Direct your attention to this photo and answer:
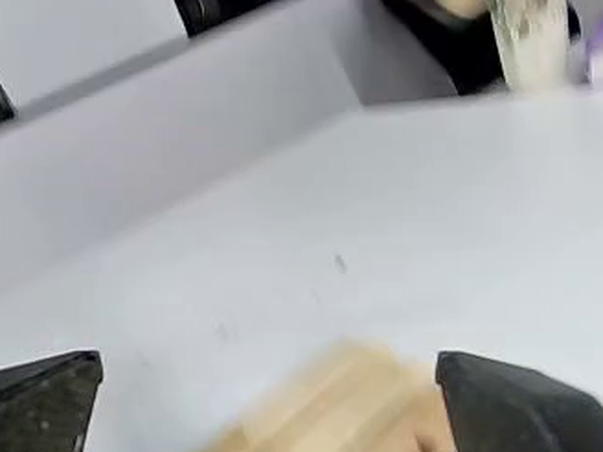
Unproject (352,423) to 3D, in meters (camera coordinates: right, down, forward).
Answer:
(0.024, 0.091, 0.247)

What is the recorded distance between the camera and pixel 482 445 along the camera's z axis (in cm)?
7.7

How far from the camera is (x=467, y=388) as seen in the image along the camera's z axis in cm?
8.4

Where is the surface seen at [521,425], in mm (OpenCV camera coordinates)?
(27, 24, 66)

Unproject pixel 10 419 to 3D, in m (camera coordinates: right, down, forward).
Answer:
(-0.037, 0.024, 0.067)

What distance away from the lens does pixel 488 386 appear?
7.7 cm

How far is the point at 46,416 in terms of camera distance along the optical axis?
7.6 cm

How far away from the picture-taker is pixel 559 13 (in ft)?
2.206

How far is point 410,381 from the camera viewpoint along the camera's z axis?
10.28 inches

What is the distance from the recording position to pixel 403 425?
0.235m

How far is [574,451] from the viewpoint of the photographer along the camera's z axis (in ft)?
0.193

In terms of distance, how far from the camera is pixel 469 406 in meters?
0.083
